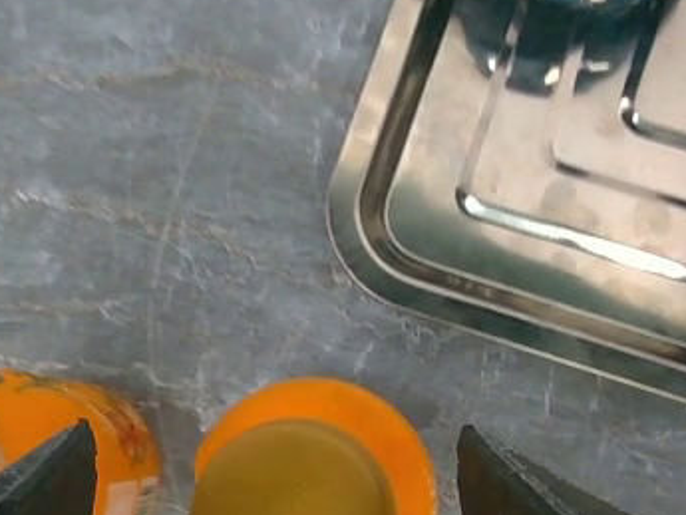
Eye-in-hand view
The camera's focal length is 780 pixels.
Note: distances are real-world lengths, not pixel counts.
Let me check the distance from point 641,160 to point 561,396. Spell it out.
eighty-five millimetres
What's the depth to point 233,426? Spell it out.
one hundred eighty-four millimetres
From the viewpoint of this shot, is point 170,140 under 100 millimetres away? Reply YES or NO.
NO
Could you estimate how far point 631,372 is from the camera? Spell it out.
two hundred fifty-four millimetres
